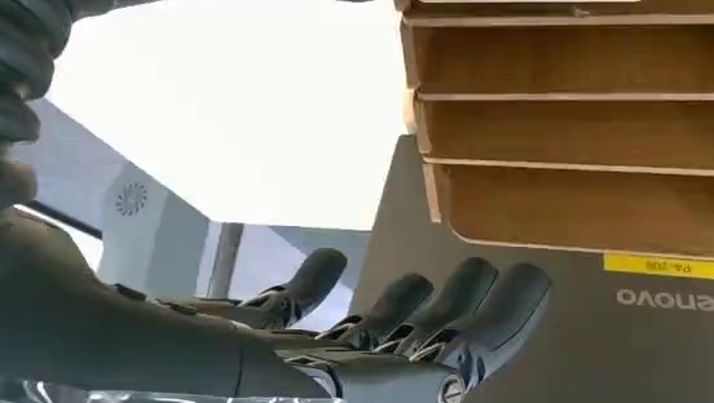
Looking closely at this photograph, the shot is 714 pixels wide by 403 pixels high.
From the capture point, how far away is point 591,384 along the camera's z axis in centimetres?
26.5

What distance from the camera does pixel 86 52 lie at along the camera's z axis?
39.6 cm

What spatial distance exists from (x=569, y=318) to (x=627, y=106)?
14.7 centimetres

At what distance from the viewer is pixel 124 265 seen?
1.50 meters

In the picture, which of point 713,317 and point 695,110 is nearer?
point 695,110

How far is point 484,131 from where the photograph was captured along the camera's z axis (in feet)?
0.62

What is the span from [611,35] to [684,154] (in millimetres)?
44

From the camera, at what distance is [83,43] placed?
0.39m

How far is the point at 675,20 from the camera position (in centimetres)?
13.6

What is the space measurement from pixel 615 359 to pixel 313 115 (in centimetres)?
26.7

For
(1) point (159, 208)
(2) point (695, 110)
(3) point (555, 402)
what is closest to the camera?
(2) point (695, 110)

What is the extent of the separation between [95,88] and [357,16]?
233 millimetres

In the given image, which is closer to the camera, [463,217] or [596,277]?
[463,217]

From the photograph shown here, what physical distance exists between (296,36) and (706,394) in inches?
11.62

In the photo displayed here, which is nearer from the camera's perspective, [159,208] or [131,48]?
[131,48]

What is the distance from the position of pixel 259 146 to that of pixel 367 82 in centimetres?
15.3

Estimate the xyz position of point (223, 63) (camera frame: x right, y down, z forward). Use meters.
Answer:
(-0.087, -0.091, 0.383)

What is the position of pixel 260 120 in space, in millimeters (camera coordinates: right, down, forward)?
(-74, -63, 446)

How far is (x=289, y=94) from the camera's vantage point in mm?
404

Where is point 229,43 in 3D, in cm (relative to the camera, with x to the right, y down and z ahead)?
(-7.9, -9.9, 36.1)

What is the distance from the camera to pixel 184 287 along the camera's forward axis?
157.6 cm

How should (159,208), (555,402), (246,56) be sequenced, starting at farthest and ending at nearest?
(159,208) > (246,56) > (555,402)

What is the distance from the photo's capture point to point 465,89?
6.68 inches
